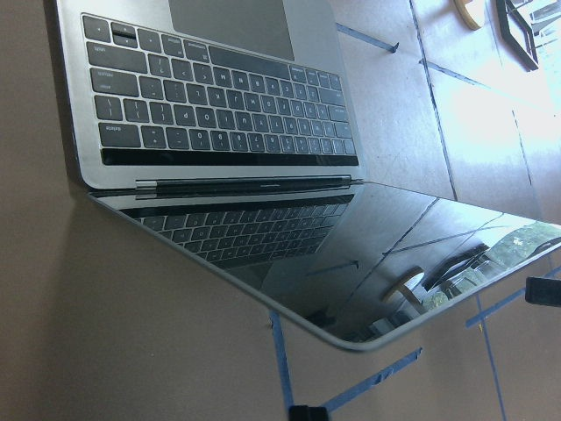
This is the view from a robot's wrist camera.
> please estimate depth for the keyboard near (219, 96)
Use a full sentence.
The keyboard near (219, 96) has a depth from the camera of 13.3 inches.
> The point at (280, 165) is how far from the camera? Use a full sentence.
The scene depth at the point at (280, 165) is 14.5 inches.
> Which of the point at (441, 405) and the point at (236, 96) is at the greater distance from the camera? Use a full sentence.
Of the point at (441, 405) and the point at (236, 96), the one sitting further away is the point at (441, 405).
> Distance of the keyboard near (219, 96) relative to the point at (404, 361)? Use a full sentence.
As the crow flies, the point at (404, 361) to the keyboard near (219, 96) is 13.3 inches.
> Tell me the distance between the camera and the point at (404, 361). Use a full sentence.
The z-distance from the camera to the point at (404, 361) is 17.7 inches.
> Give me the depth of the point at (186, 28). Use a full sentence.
From where the picture was taken, the point at (186, 28) is about 12.9 inches away.
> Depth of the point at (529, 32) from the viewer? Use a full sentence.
The z-distance from the camera to the point at (529, 32) is 45.0 inches.
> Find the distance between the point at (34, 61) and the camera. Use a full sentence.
The photo places the point at (34, 61) at a depth of 9.9 inches.
